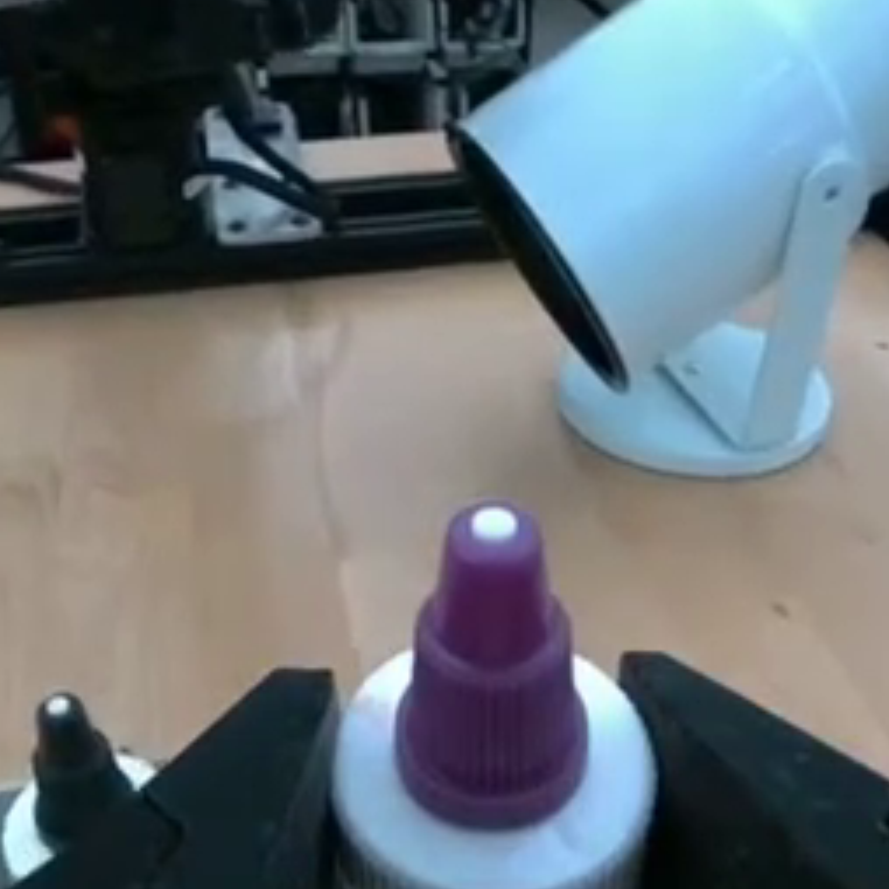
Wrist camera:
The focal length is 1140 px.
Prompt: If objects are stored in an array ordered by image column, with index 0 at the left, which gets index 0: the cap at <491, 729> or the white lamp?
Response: the cap

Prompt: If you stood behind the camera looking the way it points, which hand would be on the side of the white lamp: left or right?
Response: right

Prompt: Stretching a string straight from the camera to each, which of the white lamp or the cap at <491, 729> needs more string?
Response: the white lamp

